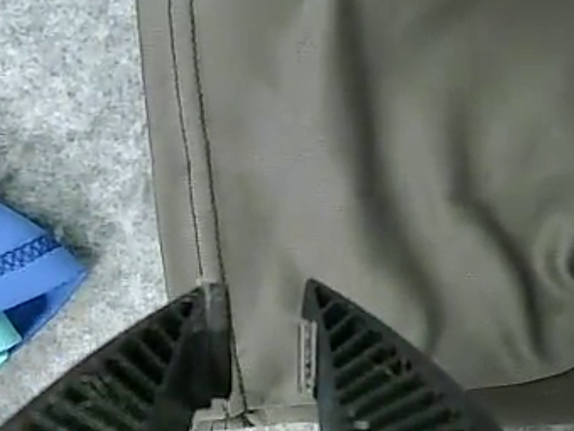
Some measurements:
Camera distance of the spot at x=26, y=350? 10.3 inches.
Camera distance of the spot at x=166, y=281? 10.2 inches.
Camera distance of the spot at x=4, y=17? 9.4 inches.
Camera distance of the spot at x=105, y=232? 10.1 inches.
Camera distance of the spot at x=541, y=38? 9.6 inches.
Camera distance of the spot at x=245, y=394? 10.6 inches.
Quick one: depth of the spot at x=188, y=90? 9.6 inches.
For the log: distance between the spot at x=245, y=394 and the spot at x=4, y=17? 5.9 inches.
